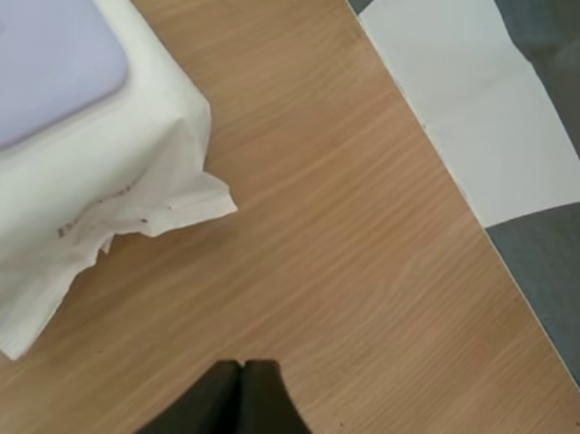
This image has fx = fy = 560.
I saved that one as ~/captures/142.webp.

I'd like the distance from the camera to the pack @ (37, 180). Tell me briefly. I'd say 19.2 centimeters.
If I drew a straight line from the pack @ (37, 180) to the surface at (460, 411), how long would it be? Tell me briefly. My estimate is 26.1 centimeters.
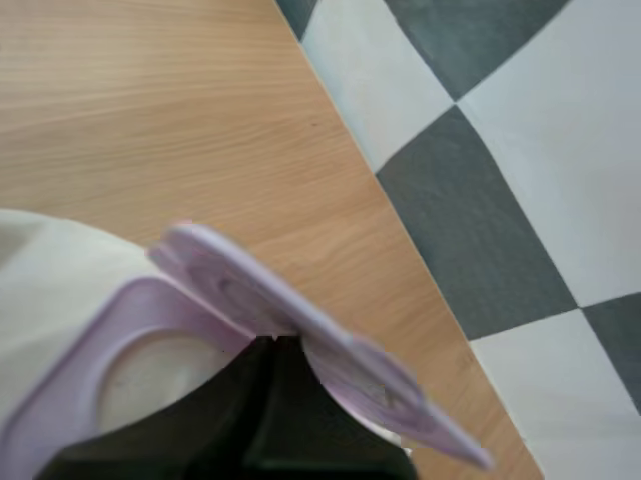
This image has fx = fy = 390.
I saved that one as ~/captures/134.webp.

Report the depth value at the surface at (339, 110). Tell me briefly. 33.3 centimeters from the camera.
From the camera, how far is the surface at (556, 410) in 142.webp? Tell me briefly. It's 34.7 centimeters away.
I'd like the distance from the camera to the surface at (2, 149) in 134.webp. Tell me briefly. Depth: 21.0 centimeters.
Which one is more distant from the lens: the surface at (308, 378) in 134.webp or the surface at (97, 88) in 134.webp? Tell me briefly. The surface at (97, 88) in 134.webp, I'd say.
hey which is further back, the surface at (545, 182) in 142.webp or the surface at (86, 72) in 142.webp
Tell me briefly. The surface at (545, 182) in 142.webp, it's more distant.
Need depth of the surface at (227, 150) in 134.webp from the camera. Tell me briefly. About 27.8 centimeters from the camera.
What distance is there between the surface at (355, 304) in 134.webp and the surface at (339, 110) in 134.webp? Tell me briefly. 17.1 centimeters
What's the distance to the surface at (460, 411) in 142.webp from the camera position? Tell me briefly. About 32.1 centimeters from the camera.
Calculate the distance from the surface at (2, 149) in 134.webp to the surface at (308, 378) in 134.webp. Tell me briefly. Around 22.7 centimeters.
